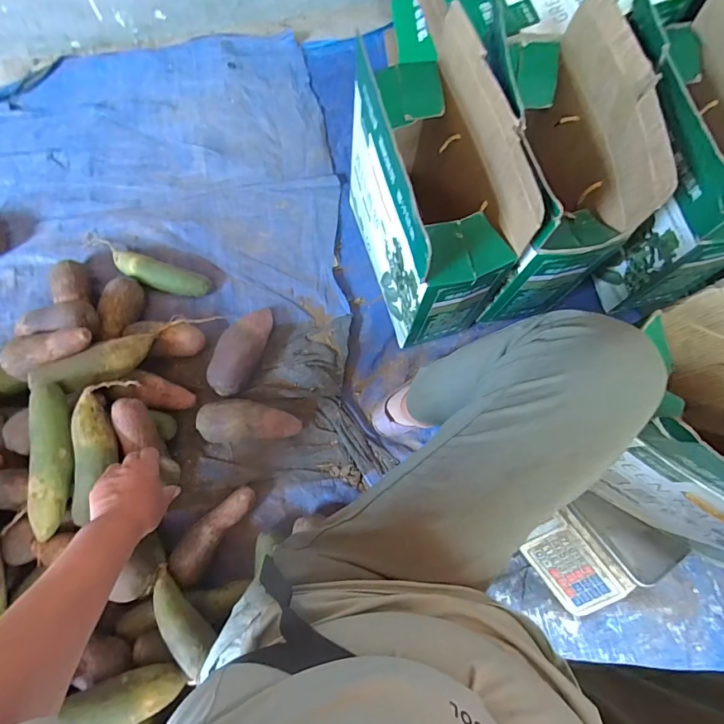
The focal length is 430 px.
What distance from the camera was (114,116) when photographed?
2.946ft

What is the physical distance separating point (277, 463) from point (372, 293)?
371 mm

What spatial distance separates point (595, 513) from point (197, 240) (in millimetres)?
853

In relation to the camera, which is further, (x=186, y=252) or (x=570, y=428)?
(x=186, y=252)

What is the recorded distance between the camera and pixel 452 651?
0.898 feet

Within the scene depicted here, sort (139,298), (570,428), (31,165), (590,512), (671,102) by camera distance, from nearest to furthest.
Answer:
1. (570,428)
2. (671,102)
3. (590,512)
4. (139,298)
5. (31,165)

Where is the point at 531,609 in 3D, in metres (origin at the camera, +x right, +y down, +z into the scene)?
(0.274, 0.403, 0.691)

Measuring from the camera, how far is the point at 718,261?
66.3 cm

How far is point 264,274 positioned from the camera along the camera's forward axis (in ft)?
2.747

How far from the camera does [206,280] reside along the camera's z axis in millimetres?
797

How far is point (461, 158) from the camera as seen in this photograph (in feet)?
2.254

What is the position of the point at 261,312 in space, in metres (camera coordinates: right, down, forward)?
(-0.188, -0.092, 0.790)

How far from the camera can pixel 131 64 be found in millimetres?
921

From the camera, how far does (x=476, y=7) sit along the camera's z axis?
68.1cm

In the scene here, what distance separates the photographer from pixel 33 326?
0.694 metres

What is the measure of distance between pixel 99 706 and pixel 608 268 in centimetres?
100.3

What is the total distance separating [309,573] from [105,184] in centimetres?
88.6

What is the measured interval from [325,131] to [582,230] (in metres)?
0.571

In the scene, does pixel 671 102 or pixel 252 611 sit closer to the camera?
pixel 252 611

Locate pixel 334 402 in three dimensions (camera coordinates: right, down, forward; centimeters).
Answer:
(-5.0, 7.5, 76.3)

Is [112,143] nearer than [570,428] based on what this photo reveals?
No

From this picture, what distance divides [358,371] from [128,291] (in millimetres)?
441

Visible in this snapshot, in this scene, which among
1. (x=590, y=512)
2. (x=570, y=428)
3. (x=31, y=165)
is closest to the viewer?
(x=570, y=428)
